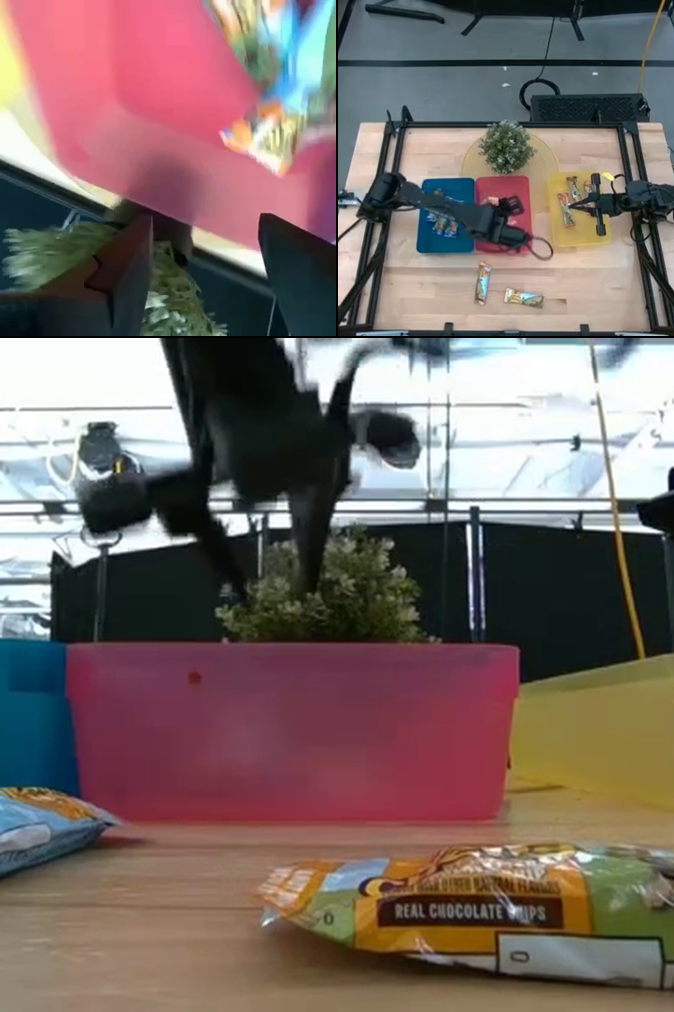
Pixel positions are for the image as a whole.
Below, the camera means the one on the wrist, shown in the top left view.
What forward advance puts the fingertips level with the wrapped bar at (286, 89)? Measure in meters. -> Looks like 0.05 meters.
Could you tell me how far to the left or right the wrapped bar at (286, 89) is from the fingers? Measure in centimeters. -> Should be 4 centimeters right.
